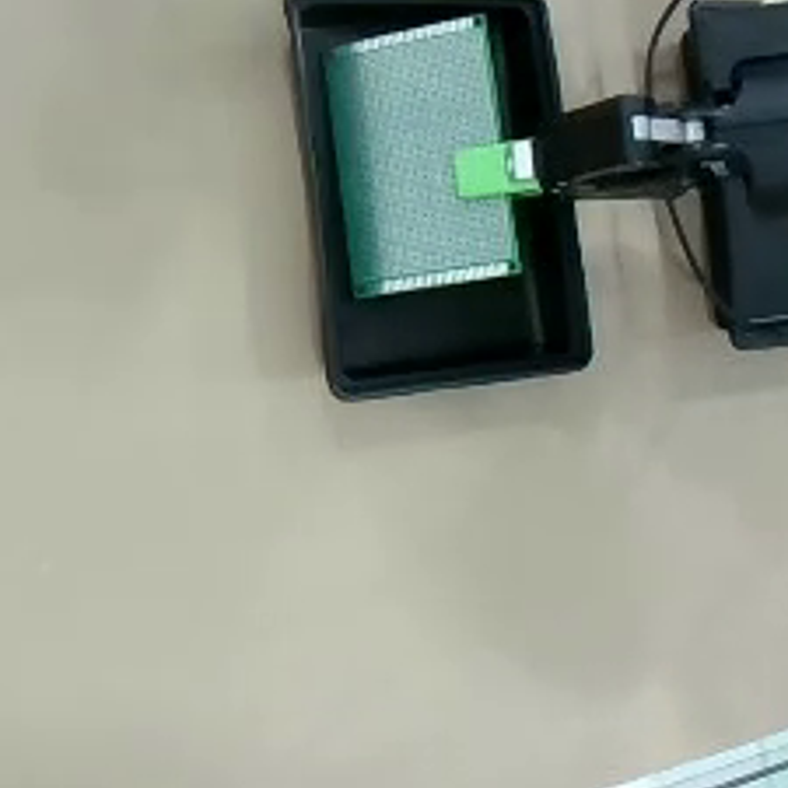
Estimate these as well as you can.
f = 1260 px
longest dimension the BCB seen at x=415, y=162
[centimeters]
~11.9 cm
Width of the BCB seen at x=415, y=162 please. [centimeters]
~6.9 cm
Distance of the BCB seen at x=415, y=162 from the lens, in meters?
~0.564 m
